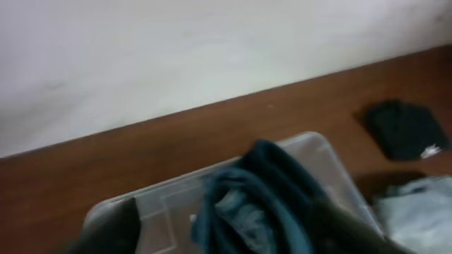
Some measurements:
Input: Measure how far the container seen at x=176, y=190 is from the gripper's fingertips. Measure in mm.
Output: 283
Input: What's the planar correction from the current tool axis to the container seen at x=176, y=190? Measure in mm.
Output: 78 to the left, 174 down
